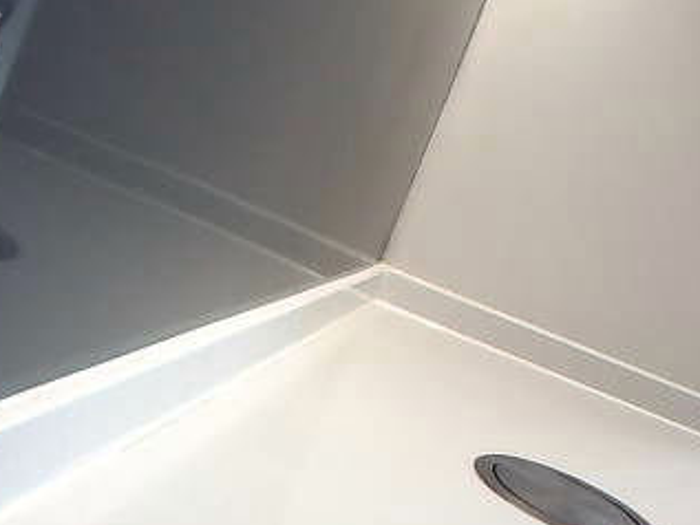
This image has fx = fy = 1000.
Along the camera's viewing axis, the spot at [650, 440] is 119.4 centimeters out.
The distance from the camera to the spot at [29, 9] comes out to 41.5 centimeters.
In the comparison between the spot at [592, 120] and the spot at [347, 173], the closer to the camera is the spot at [347, 173].
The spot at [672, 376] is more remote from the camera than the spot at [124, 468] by 74.3 centimeters.
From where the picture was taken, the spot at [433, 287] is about 141.0 centimeters away.
